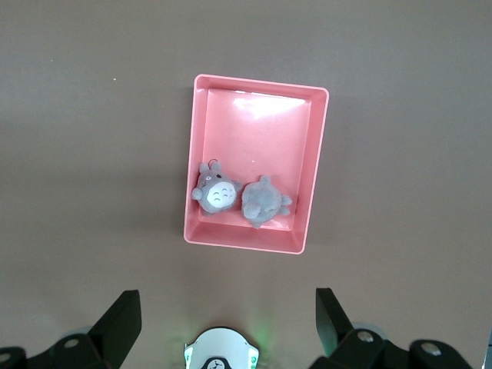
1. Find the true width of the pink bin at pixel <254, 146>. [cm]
24.9 cm
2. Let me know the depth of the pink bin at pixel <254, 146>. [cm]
65.0 cm
